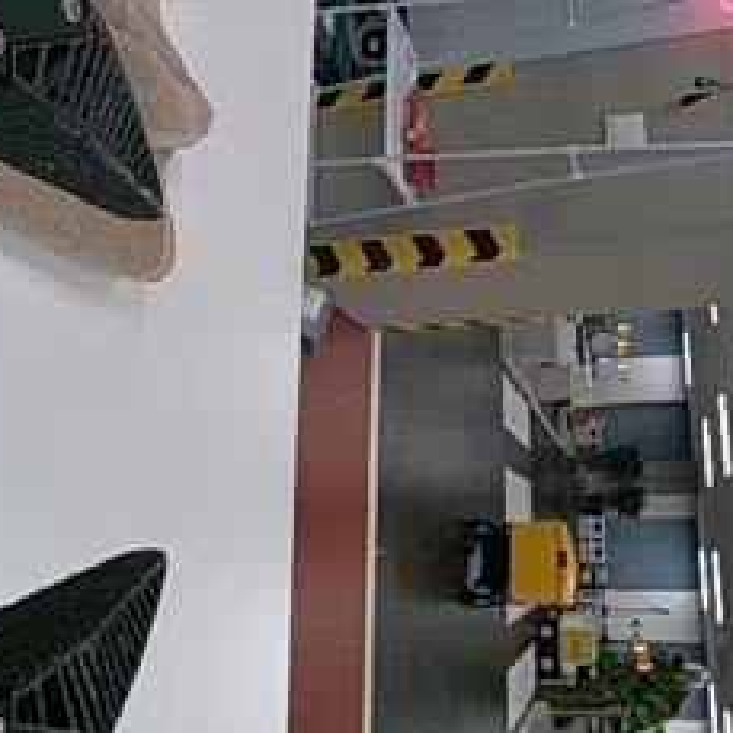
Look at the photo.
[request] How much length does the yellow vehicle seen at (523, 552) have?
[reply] 2.5 feet
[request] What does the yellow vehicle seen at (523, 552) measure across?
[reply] 1.7 feet
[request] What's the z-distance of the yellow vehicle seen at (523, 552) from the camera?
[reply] 15.3 feet
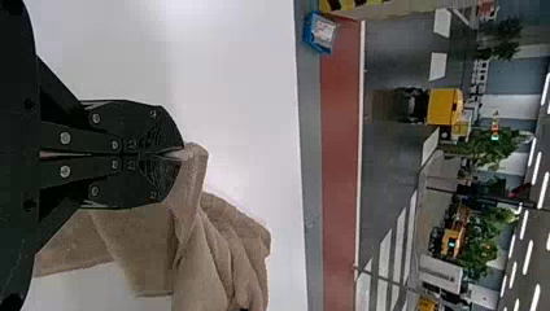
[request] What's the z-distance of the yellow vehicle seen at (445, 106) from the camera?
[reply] 13.3 feet
